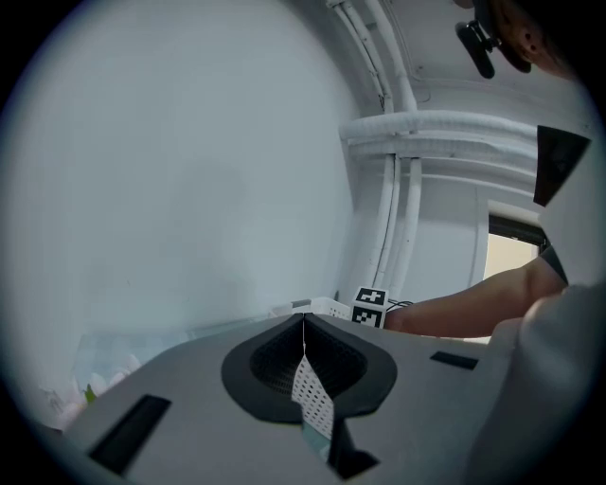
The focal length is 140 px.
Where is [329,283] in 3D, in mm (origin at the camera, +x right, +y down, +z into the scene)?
(211, 327, 1124)

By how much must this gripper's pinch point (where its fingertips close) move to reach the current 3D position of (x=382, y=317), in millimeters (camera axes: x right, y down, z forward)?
(130, 77, 104)

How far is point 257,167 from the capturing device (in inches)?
19.68

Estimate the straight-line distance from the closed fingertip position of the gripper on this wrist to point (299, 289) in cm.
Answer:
77.6

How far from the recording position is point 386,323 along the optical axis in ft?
0.713

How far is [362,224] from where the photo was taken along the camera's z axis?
1.202 metres

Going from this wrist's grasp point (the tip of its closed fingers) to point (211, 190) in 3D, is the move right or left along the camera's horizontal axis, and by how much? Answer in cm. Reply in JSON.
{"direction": "left", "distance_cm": 30.3}

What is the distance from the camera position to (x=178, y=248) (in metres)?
0.358

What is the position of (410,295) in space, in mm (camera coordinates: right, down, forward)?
(809, 390, 895)

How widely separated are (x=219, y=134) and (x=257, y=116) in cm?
17.9

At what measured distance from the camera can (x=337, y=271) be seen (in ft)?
3.921

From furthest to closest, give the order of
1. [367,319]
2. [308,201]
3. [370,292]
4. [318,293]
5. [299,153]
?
[318,293]
[308,201]
[299,153]
[370,292]
[367,319]

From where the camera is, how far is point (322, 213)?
34.46 inches

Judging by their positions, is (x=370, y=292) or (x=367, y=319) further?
(x=370, y=292)

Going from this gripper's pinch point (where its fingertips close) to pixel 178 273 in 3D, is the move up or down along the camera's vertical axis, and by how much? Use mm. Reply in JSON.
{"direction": "down", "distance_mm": 42}

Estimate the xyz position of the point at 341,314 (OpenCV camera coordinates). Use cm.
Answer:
(12.3, 23.0, 42.3)

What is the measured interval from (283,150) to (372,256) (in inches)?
32.56

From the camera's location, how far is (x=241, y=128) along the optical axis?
41.2cm

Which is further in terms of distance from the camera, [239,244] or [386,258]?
[386,258]

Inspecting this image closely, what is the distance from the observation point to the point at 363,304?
9.28 inches

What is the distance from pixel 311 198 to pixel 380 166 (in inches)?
33.58

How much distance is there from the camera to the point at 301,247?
2.592ft

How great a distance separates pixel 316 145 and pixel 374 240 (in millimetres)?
706

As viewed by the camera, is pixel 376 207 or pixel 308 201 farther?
pixel 376 207

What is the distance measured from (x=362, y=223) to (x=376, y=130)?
0.736 metres

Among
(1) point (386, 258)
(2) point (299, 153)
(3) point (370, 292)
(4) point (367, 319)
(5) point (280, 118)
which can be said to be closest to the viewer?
(4) point (367, 319)

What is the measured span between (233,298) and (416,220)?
1133mm
